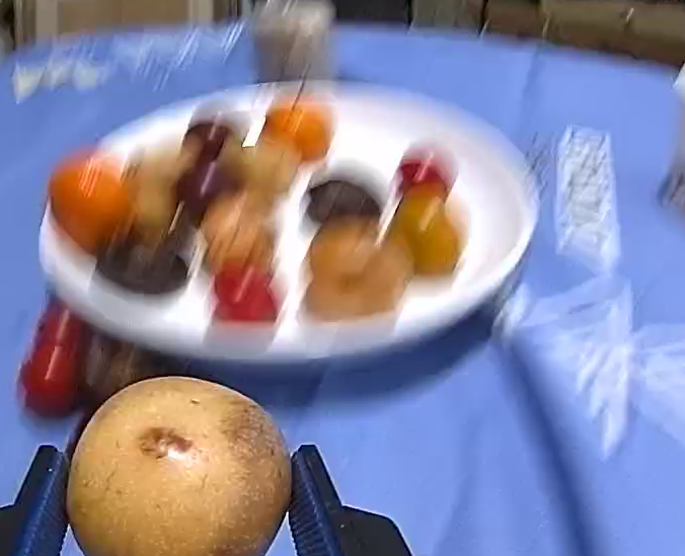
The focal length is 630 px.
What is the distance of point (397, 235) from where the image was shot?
0.961 ft

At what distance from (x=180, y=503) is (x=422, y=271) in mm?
210

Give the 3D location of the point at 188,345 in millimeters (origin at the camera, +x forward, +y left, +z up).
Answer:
(227, 57, -25)

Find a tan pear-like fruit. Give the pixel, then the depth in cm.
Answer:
(177, 500), 9.7 cm

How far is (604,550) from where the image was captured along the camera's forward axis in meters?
0.180

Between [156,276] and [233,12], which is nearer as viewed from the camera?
[156,276]

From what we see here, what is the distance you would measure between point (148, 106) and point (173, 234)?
263mm

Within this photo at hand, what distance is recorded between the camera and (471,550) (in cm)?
19.8

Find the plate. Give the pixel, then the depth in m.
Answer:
[502, 262], 0.273 m

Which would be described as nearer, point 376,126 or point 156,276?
point 156,276

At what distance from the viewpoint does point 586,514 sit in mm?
194

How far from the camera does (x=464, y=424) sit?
242 mm

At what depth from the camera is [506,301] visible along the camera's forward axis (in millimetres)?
283

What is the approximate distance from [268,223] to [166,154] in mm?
91

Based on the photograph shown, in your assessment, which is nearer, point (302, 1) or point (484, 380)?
point (484, 380)

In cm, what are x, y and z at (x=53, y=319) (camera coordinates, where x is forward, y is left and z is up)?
(25.7, 12.8, -1.8)

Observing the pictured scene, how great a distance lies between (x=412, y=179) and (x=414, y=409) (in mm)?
140

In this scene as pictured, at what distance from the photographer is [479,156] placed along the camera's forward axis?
357 mm

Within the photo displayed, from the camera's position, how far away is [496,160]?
13.66 inches
